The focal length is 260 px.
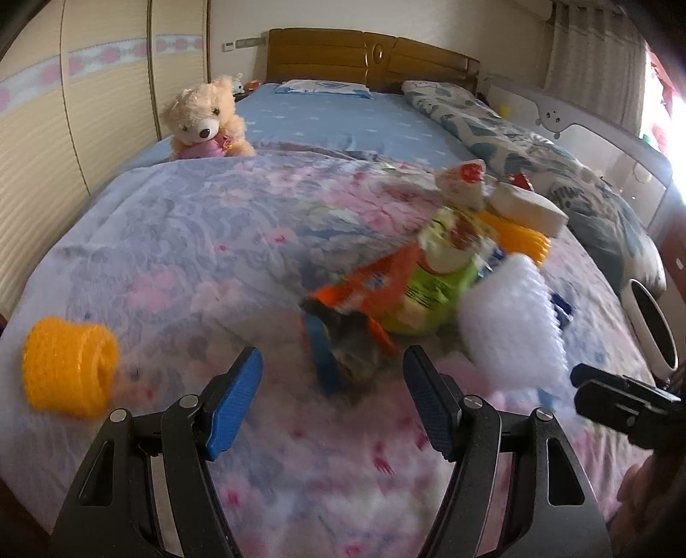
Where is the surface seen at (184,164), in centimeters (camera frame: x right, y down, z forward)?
(-23.9, -19.2, 35.5)

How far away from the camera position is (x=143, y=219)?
0.832ft

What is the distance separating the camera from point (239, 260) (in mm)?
215

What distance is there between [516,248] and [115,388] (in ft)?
1.059

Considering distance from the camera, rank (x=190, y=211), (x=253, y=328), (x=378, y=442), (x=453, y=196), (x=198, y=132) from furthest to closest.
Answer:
(x=198, y=132) → (x=453, y=196) → (x=190, y=211) → (x=253, y=328) → (x=378, y=442)

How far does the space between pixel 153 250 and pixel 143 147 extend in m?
1.684

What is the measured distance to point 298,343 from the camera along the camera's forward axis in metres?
0.165

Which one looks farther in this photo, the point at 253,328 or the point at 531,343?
the point at 253,328

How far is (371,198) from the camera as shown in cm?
30.2

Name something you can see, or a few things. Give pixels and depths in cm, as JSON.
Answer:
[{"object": "floral bed quilt", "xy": [180, 240], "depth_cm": 23.0}, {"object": "orange snack wrapper", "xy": [365, 283], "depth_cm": 12.8}, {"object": "teddy bear", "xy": [206, 120], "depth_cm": 34.3}, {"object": "wooden headboard", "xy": [369, 55], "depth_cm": 151.0}, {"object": "green wrapper", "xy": [432, 295], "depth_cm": 15.9}, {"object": "folded patterned blanket", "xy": [536, 154], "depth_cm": 71.0}]

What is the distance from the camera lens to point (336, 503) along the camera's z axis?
9.8cm

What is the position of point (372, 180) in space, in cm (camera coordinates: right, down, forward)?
(5.7, -13.7, 33.8)

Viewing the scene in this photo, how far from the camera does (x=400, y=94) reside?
1714 mm

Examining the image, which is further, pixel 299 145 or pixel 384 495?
pixel 299 145

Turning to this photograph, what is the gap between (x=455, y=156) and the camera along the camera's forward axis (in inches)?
28.95

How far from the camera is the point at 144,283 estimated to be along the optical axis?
0.618 ft

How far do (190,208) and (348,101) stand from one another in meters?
1.415

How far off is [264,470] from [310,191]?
28.4 centimetres
